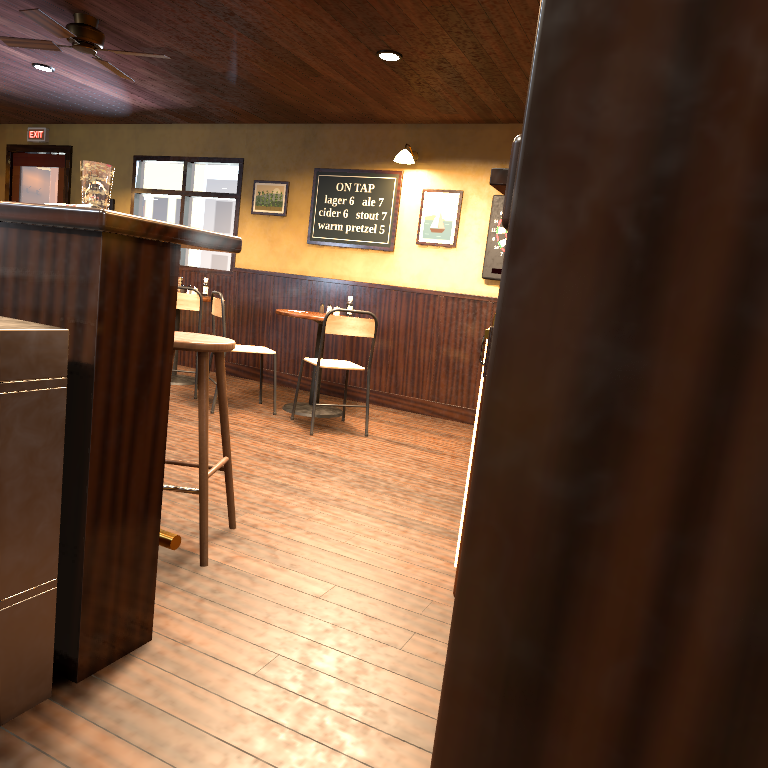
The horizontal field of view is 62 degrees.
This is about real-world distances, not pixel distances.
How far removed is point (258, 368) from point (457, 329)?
2.006 m

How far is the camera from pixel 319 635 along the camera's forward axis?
1790 mm

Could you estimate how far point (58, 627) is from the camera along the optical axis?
4.845 feet

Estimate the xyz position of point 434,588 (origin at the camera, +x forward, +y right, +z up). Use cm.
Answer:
(216.8, 17.2, -69.6)

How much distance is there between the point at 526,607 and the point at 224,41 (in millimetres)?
4355

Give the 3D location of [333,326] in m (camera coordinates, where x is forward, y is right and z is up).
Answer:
(4.087, -0.324, 0.369)

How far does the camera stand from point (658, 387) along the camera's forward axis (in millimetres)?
229

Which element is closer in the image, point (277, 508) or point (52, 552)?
point (52, 552)

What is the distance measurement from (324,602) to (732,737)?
1.864 m

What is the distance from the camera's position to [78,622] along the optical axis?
1.446 meters

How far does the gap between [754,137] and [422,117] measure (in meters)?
5.203

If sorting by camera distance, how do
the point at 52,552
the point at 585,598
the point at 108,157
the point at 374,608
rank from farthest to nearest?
the point at 108,157 > the point at 374,608 > the point at 52,552 > the point at 585,598

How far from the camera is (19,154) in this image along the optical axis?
7.262 meters

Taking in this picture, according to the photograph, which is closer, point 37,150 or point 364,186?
point 364,186

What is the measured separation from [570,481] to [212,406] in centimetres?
437.2

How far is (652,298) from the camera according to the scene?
228 mm

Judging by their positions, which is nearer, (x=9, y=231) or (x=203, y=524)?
(x=9, y=231)

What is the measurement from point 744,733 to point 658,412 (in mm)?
117

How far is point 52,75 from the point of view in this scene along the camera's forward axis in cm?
508.7

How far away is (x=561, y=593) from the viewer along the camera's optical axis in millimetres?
250

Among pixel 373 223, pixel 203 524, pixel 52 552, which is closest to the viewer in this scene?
pixel 52 552

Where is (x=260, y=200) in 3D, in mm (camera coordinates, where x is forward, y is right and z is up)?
(5884, -1141, 1695)

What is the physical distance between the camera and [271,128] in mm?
5800
